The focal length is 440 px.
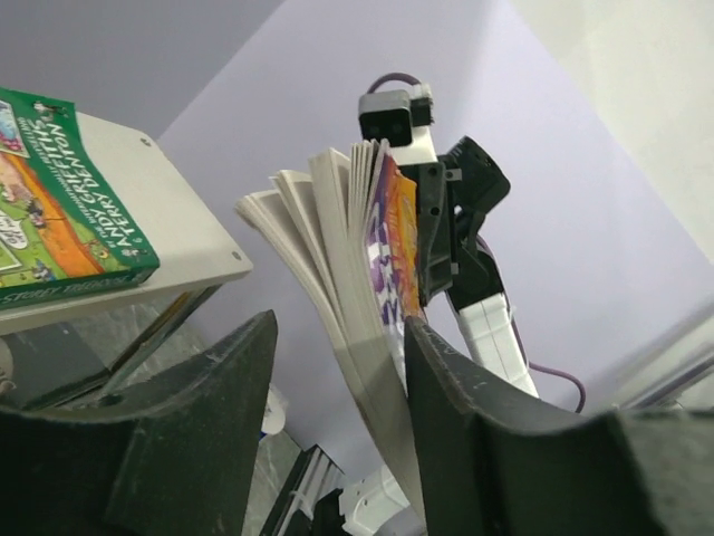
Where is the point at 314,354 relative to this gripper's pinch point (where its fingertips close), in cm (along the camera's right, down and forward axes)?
(-8.2, 16.0, 78.2)

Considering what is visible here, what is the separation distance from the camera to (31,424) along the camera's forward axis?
1.67 inches

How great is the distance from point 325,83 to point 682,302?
0.825m

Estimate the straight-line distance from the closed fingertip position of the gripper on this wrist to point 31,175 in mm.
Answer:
212

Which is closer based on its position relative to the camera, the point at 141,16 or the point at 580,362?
the point at 141,16

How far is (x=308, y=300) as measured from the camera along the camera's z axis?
91.5cm

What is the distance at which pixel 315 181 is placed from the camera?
0.464 ft

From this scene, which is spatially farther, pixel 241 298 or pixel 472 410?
pixel 241 298

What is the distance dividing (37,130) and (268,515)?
677 mm

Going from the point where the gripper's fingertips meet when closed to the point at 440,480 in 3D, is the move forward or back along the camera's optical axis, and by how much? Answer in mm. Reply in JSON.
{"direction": "back", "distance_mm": 65}

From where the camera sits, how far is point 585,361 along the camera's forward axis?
0.882 meters

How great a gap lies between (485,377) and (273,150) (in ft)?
2.793

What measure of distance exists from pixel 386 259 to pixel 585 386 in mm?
896

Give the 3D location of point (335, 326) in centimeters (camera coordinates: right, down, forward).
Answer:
(-0.7, 1.9, 14.6)

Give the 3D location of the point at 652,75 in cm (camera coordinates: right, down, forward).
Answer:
(56.4, -37.1, 82.0)

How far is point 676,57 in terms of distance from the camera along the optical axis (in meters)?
0.810

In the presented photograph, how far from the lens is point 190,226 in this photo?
420 mm

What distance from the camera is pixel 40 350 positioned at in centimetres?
44.0

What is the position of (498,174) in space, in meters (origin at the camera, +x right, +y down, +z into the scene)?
(0.139, -0.094, 0.424)

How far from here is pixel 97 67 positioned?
26.10 inches

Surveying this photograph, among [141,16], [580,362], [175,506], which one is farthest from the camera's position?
[580,362]

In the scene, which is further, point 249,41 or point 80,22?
point 249,41

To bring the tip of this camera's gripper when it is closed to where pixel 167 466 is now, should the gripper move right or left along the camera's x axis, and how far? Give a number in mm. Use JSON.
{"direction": "left", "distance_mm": 23}

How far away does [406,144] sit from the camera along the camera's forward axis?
36.9 centimetres

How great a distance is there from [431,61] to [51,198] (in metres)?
0.740

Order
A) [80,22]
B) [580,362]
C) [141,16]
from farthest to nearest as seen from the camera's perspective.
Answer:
[580,362], [141,16], [80,22]

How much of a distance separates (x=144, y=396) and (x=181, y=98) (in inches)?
36.20
